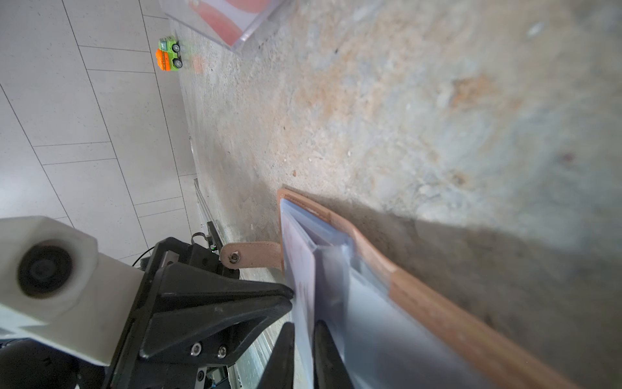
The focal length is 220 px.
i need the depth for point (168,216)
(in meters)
approx. 0.661 m

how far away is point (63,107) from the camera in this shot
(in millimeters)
approx. 471 mm

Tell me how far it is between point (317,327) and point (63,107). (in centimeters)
approx. 69.0 cm

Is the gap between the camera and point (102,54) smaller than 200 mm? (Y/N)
N

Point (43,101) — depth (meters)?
approx. 0.453 m

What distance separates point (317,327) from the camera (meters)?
approx. 0.088 m

